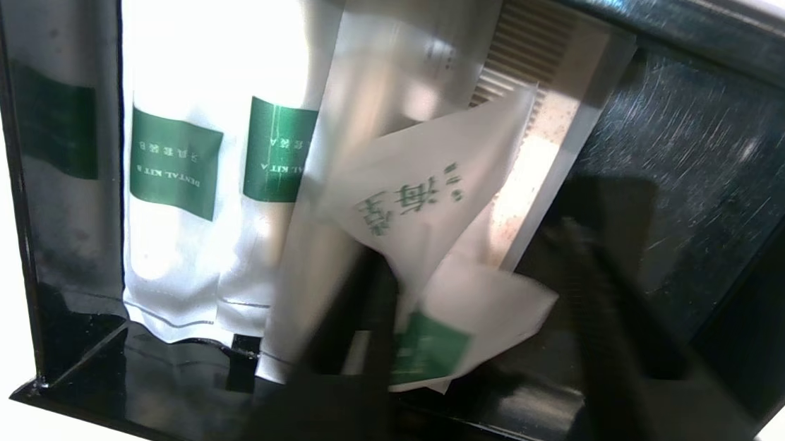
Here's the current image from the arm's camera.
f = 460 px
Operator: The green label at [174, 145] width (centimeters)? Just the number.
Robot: 2.5
